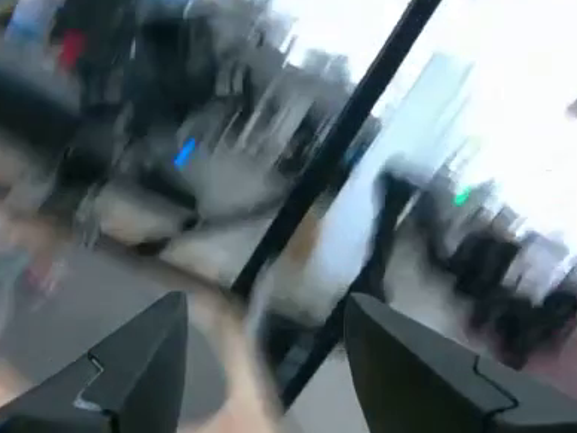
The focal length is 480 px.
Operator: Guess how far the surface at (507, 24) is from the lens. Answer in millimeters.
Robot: 2886
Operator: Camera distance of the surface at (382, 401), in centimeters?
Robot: 9
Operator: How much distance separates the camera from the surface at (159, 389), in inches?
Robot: 3
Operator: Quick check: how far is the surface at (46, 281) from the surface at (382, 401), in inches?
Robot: 23
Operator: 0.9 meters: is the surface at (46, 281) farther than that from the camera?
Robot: no
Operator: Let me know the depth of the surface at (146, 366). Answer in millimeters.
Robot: 68
